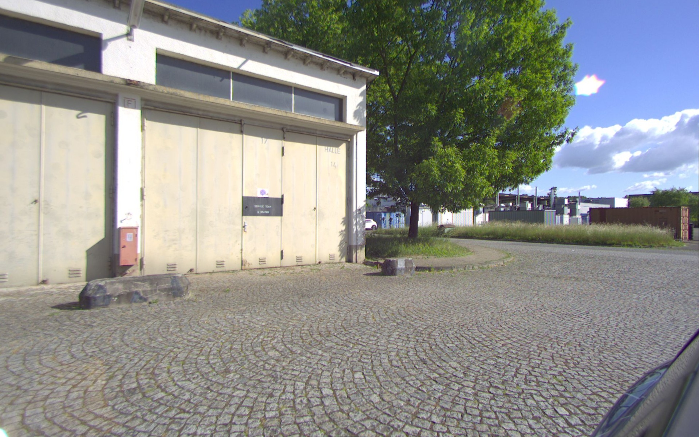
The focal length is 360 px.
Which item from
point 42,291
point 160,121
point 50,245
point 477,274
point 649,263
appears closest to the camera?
point 42,291

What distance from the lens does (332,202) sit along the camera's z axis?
10.6m

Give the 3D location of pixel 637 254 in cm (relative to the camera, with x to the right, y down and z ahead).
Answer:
(1276, 168, 1575)

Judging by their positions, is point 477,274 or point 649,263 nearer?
point 477,274

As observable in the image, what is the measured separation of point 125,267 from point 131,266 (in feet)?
0.36

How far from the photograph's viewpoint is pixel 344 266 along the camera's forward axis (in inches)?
394

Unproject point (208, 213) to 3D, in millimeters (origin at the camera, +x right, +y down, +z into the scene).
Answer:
(-3219, -16, 8556)

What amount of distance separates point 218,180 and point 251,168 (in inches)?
34.5

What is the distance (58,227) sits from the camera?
22.7ft

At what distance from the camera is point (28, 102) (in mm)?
6664

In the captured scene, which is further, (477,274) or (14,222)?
(477,274)

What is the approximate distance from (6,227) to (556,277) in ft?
38.3

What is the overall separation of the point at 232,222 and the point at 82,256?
303 cm

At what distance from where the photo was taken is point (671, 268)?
35.4 ft

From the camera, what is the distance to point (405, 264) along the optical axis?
8872 millimetres

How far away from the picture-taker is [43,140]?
22.3 ft

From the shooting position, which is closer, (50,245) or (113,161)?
(50,245)

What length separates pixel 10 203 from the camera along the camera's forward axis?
6.52 meters

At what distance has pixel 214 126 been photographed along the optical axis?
8.62m

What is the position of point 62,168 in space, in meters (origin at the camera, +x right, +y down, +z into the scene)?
(-5.45, -0.84, 6.96)

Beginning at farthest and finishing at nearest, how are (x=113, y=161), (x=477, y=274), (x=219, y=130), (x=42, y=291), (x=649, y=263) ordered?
(x=649, y=263), (x=477, y=274), (x=219, y=130), (x=113, y=161), (x=42, y=291)

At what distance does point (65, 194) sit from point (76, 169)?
49 centimetres

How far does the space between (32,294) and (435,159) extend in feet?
34.2
